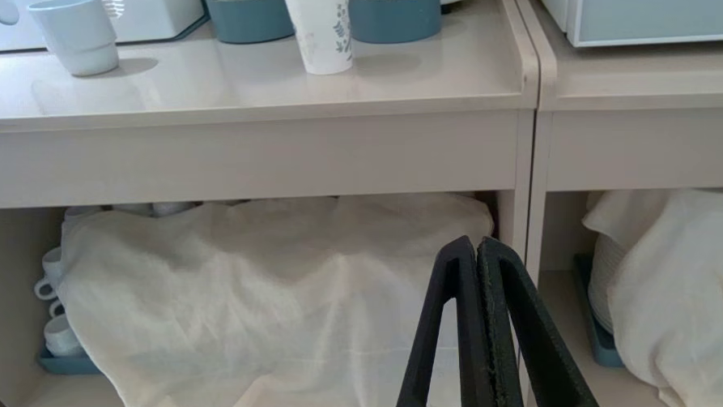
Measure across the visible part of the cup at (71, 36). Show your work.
True size ≈ 7.2 cm
Opposite edges: (47, 46), (110, 22)
Size in the image = √((110 − 47)² + (46 − 22)²) = 67 px
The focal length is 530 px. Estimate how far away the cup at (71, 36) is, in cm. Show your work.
Depth = focal length × true size ÷ size in the image = 530 × 7.2 ÷ 67 = 57.0 cm
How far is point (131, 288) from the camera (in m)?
0.830
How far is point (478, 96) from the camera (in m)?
0.497
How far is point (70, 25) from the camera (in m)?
0.580
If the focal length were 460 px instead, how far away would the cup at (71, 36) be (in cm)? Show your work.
Depth = focal length × true size ÷ size in the image = 460 × 7.2 ÷ 67 = 49.4 cm
